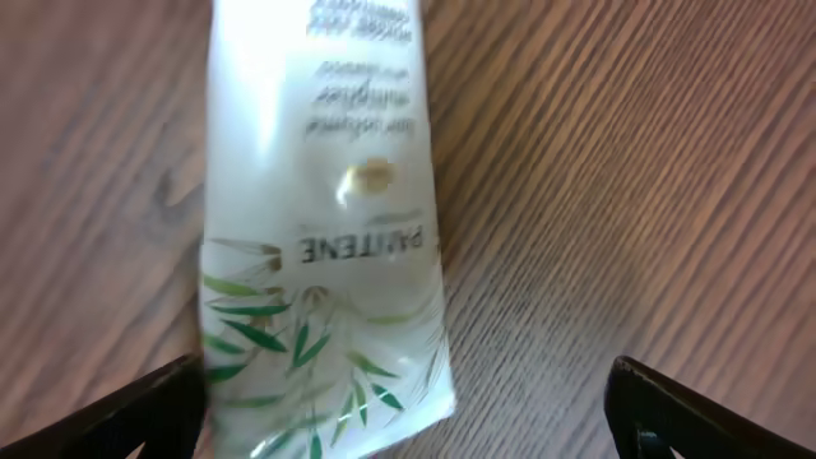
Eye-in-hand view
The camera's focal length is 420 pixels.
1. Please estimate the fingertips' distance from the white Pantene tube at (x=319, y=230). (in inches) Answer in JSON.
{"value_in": 1.6}
